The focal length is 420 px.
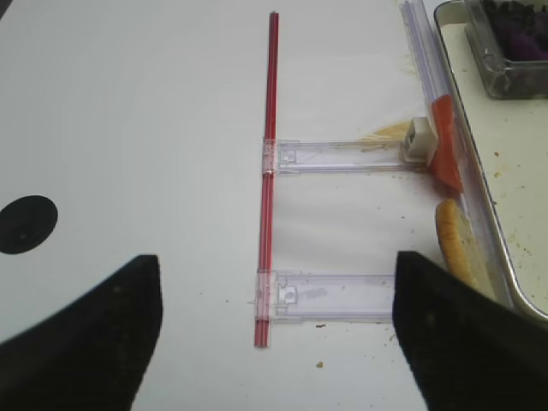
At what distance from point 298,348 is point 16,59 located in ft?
1.589

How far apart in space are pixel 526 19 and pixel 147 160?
0.412 metres

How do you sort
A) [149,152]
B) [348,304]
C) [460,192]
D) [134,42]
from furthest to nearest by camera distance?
[134,42] > [149,152] > [460,192] > [348,304]

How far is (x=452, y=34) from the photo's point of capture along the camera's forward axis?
48.8 cm

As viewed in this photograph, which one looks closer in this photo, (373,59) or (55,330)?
(55,330)

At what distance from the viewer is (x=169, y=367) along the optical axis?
0.313 meters

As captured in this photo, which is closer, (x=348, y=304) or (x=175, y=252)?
(x=348, y=304)

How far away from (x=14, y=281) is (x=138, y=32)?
32.9 centimetres

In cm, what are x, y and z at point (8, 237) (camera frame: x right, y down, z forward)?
(-24.2, 4.7, 38.4)

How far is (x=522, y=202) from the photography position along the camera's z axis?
0.364 m

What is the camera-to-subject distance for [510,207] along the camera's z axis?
14.25 inches

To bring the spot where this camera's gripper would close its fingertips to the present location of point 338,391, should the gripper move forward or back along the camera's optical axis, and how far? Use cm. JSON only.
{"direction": "forward", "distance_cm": 17.5}

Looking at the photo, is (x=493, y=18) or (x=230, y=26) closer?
(x=493, y=18)

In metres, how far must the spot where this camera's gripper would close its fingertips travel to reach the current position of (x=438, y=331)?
0.045

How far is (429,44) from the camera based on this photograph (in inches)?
18.97

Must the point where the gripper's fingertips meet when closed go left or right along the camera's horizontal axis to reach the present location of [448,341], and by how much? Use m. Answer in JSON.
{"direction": "right", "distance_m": 0.035}

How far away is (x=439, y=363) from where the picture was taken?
0.302 ft

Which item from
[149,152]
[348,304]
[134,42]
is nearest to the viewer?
[348,304]

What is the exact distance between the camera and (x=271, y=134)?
1.401 ft

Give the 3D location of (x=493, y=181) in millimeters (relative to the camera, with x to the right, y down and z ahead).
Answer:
(196, -5, 378)

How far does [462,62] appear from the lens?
461mm

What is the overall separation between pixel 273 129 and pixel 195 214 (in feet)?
0.394

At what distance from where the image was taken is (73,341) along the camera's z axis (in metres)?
0.073

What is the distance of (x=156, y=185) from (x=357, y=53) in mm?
270

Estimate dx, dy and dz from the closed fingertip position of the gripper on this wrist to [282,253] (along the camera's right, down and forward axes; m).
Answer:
(0.005, 0.029, 0.234)

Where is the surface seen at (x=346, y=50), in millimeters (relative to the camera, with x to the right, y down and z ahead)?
(83, -156, 487)

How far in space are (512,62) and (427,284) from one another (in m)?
0.383
